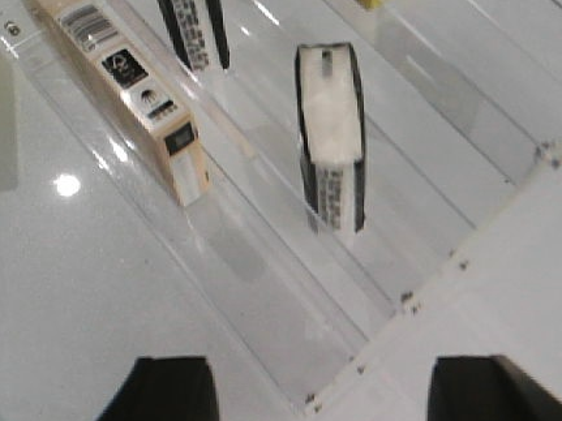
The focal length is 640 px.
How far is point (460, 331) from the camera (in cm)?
37.5
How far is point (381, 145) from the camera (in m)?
0.420
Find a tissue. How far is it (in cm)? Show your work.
Pixel: (331, 133)
Endpoints: (300, 143), (365, 139)
Size in the image = √((365 - 300)² + (143 - 139)²) = 65 px
Real size ≈ 2.5 cm
Depth = focal length × real size / size in the image = 640 × 2.5 / 65 = 24.6 cm
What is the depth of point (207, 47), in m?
0.325
